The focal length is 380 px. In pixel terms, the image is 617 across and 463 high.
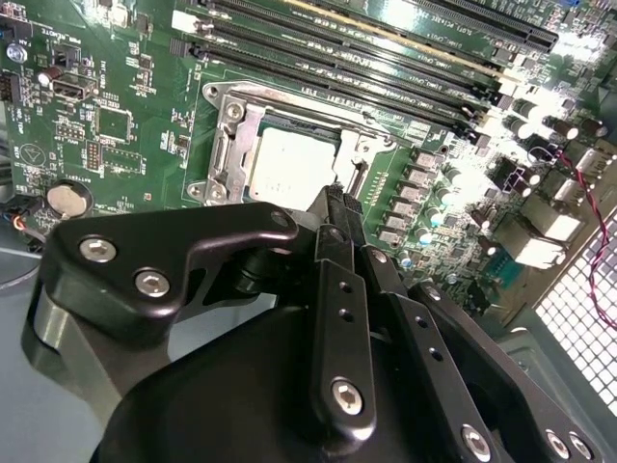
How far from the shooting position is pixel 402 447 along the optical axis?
7.0 centimetres

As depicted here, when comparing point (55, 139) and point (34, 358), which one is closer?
point (34, 358)

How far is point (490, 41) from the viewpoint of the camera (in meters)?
0.18

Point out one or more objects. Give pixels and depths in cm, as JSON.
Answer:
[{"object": "cover", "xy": [243, 141], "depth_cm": 19.4}, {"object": "cpu", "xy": [292, 164], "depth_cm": 20.1}]

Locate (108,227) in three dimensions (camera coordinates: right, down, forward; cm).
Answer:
(-4.1, 0.0, 7.9)

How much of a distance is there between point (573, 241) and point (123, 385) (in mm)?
235

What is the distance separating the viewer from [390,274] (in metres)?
0.12

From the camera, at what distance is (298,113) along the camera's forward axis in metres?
0.19

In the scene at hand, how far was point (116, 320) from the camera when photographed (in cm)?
6.8

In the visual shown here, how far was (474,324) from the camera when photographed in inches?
4.41

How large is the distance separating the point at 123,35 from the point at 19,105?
0.07 metres

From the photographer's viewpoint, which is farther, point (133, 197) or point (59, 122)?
point (133, 197)

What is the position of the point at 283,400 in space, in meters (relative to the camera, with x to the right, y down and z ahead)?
(-0.004, 0.031, 0.070)

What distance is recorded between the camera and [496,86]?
0.612ft

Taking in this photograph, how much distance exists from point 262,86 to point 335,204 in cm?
7.6

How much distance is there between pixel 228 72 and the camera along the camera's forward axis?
0.598 feet

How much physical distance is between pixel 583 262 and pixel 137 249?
0.23 m
